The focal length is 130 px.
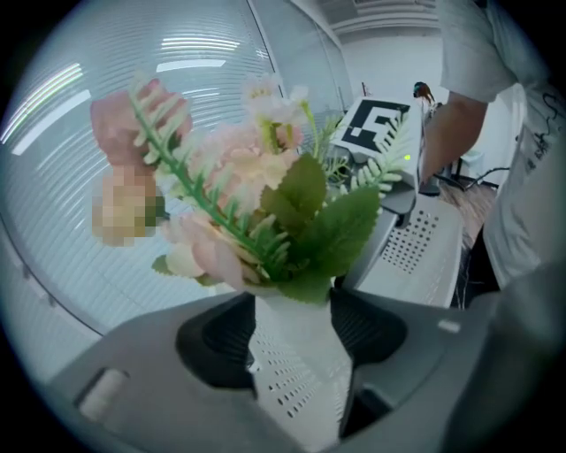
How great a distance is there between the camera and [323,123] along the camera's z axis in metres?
0.859

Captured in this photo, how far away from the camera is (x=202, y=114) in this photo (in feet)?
0.979

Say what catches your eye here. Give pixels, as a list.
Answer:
- flowers (257, 204)
